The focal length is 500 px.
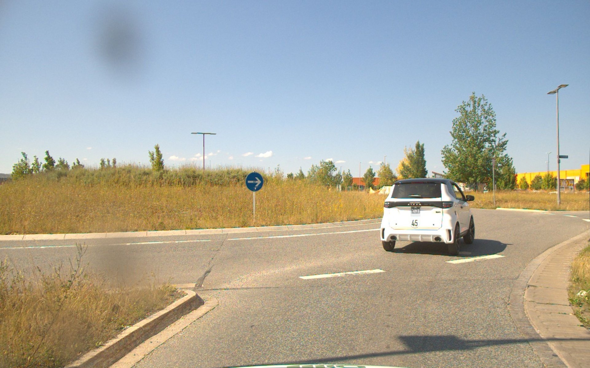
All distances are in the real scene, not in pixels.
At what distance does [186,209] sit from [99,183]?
18.5 ft

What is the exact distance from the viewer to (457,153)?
54694mm

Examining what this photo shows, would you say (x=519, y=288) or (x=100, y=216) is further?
(x=100, y=216)

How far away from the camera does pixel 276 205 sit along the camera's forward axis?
59.1 ft

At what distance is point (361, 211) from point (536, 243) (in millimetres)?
7816

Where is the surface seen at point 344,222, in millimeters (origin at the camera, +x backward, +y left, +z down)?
(-16022, -1455, 1279)

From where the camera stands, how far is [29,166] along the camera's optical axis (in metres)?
62.1

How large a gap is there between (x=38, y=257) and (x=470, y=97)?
50.5 m

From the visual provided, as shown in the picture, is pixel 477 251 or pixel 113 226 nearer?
pixel 477 251

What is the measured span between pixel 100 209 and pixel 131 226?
2612 millimetres

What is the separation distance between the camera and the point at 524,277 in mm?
7464

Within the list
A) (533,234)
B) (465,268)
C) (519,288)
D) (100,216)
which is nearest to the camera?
(519,288)

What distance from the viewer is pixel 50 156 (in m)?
66.1

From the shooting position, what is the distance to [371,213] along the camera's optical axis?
18.2 metres

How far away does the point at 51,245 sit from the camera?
11.6 m

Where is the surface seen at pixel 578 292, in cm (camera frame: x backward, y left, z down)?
(-650, -365, 139)

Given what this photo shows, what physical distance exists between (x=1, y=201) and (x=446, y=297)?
16875 millimetres

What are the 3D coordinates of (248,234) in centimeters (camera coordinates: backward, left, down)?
(-1327, 138, 136)

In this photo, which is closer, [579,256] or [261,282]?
[261,282]

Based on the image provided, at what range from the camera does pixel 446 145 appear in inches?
2131

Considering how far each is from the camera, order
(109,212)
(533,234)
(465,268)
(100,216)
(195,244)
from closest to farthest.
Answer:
(465,268), (195,244), (533,234), (100,216), (109,212)

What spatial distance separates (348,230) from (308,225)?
1.40 metres

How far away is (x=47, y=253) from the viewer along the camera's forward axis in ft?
33.5
